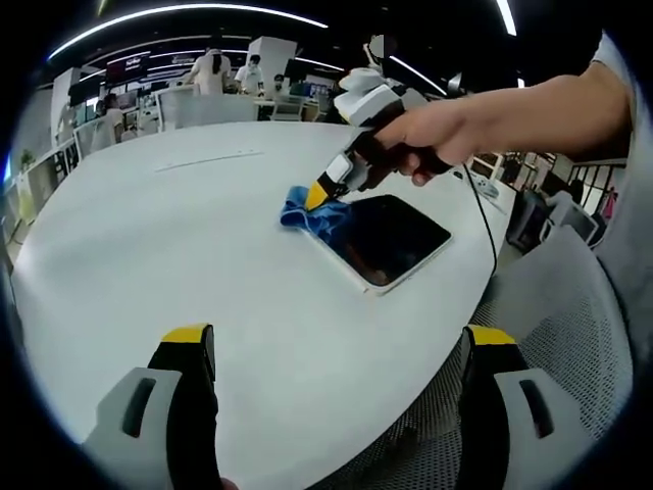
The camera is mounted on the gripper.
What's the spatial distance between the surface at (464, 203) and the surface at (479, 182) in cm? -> About 33.8 cm
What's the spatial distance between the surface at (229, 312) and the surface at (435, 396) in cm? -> About 20.9 cm
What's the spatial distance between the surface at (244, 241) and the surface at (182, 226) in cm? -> About 11.2 cm
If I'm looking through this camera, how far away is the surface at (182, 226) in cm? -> About 26.2 cm
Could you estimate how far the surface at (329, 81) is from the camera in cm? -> About 363.0 cm
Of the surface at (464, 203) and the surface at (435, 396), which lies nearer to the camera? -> The surface at (435, 396)
